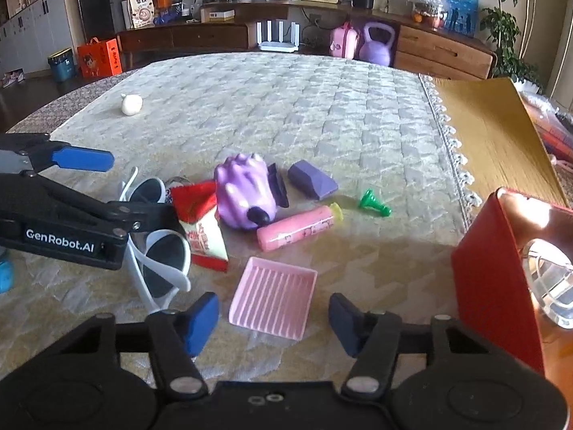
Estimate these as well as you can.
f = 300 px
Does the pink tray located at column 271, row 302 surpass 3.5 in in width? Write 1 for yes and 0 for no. 0
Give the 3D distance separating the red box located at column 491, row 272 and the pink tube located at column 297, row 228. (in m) Approximately 0.125 m.
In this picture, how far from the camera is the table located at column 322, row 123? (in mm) Maybe 313 mm.
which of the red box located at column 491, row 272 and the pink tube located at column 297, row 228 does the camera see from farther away The pink tube is further.
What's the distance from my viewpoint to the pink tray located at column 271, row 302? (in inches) It's 6.7 in away.
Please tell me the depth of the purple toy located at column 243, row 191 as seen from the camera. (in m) Maybe 0.181 m.
